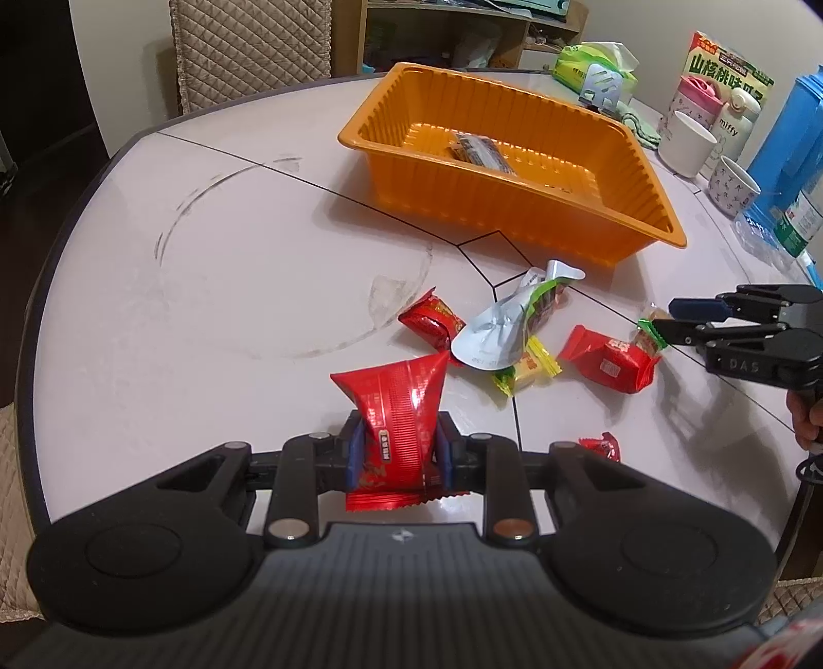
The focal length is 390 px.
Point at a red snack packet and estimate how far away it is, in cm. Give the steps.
Location: (396, 407)
Edge pixels: (389, 363), (416, 491)
Size in pixels = sqrt((416 - 389)^2 + (491 - 363)^2) = 131 px
Actual size: about 5.2 cm
Distance = focal length * actual size / size in pixels = 390 * 5.2 / 131 = 15.5 cm
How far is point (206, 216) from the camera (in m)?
0.279
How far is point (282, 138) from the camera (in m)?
0.353
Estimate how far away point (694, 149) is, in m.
0.403
